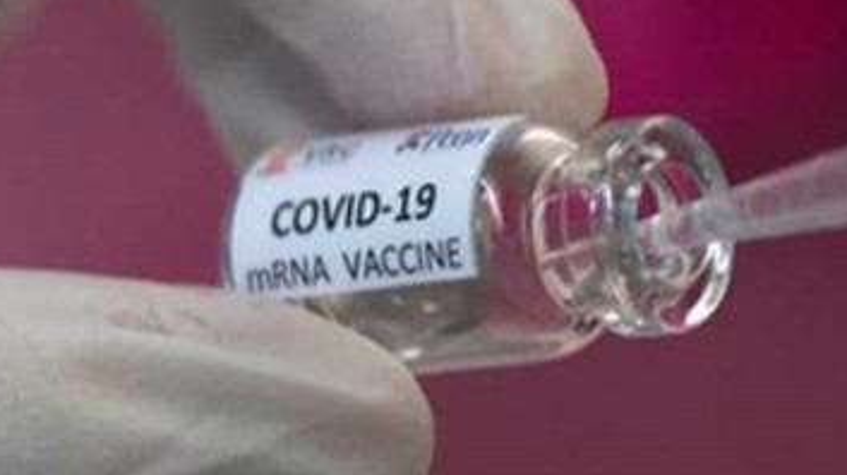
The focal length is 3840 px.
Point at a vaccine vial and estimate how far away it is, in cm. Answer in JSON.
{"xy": [483, 238], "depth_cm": 25.7}
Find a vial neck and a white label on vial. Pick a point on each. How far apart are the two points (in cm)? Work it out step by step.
Vial neck: pixel (620, 233), depth: about 26.1 cm
White label on vial: pixel (361, 212), depth: about 26.1 cm
Offset across the image: about 1.8 cm
Depth offset = 26.1 - 26.1 = 0.0 cm
Distance = sqrt(offset across the image^2 + depth offset^2) = sqrt(1.8^2 + 0.0^2) = 1.8 cm
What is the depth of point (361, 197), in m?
0.261
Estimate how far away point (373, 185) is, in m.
0.261
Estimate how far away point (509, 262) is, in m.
0.259
